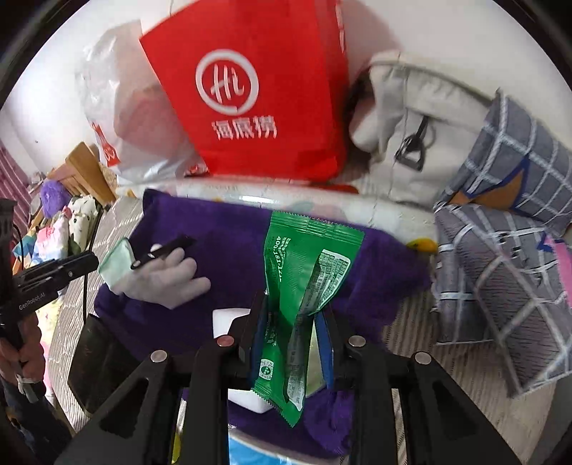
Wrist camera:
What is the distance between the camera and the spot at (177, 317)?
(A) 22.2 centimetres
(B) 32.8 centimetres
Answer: (A)
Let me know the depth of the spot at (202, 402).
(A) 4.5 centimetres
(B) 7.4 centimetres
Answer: (A)
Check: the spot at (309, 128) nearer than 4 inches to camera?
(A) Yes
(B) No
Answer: (B)
